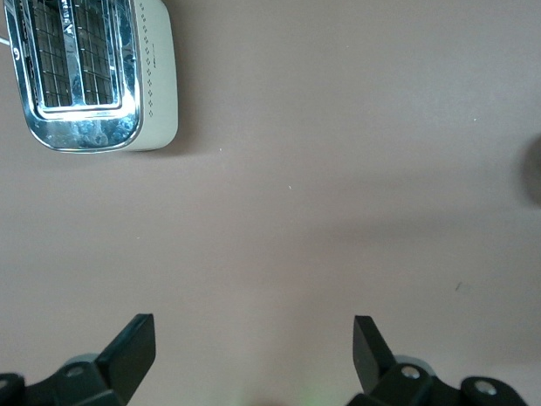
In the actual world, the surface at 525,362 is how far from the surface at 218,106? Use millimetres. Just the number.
775

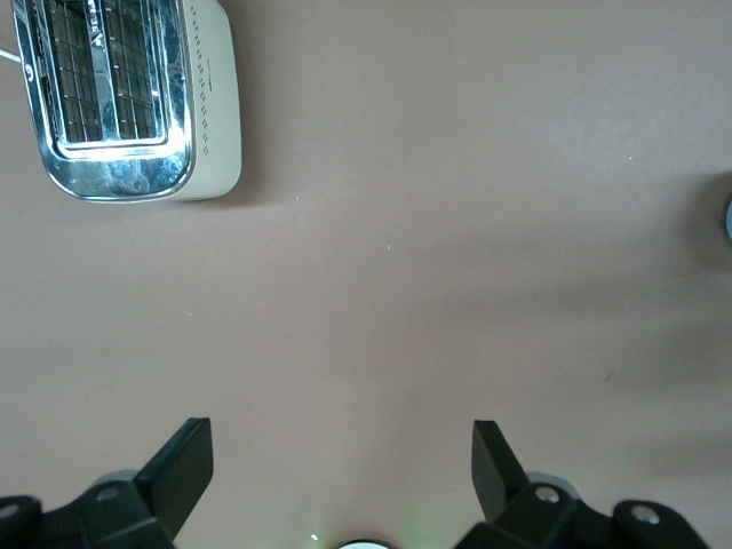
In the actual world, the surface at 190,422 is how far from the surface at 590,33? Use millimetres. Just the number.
645

